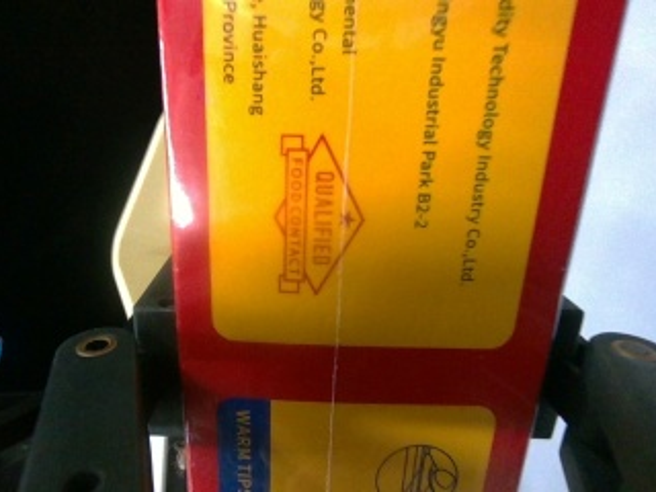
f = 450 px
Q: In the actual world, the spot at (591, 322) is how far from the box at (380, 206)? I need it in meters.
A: 0.244 m.
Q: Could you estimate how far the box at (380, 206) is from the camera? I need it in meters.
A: 0.062 m.
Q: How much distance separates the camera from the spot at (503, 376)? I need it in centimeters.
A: 7.3 cm.
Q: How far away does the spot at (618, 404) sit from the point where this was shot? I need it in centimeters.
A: 6.2 cm.
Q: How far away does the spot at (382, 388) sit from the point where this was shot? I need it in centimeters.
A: 7.2 cm.
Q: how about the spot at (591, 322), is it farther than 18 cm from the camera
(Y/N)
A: Y.
